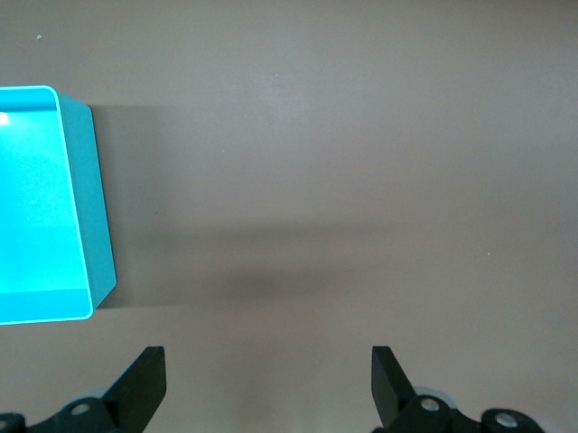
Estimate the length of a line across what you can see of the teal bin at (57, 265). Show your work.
Real size ≈ 32.4 cm
Edges: (58, 92), (58, 320)
Size in pixels = 320 - 92 = 228 px
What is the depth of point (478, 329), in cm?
65.9
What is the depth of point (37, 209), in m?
0.568
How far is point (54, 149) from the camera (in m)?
0.550
